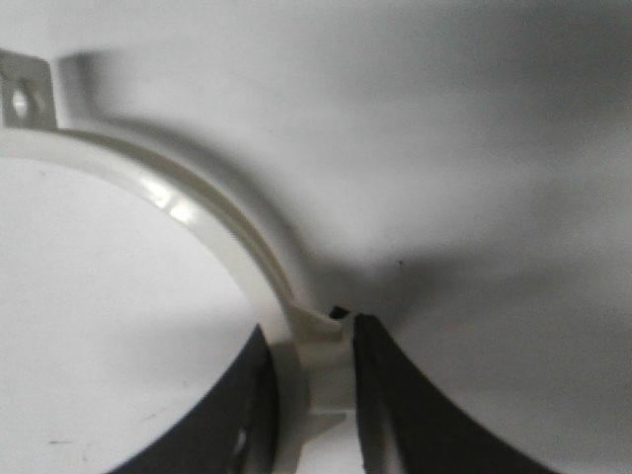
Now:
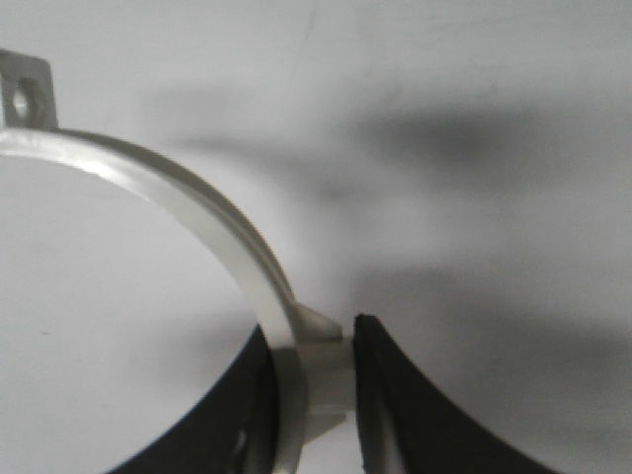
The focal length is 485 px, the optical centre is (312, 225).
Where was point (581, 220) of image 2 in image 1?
out of view
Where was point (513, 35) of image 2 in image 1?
out of view
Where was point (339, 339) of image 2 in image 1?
on the gripper
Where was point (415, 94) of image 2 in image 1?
out of view
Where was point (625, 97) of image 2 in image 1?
out of view
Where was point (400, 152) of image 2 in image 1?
out of view
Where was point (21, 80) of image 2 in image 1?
moved
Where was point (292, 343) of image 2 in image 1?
moved
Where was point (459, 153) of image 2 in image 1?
out of view
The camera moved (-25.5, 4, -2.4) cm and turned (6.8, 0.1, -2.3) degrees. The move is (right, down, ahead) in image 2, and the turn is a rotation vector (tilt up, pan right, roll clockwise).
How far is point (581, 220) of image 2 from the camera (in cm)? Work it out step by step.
Match in image 1: out of view, so can't triangulate
Estimated depth: about 16.3 cm
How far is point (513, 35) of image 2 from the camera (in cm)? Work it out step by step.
Match in image 1: out of view, so can't triangulate
Estimated depth: about 15.8 cm
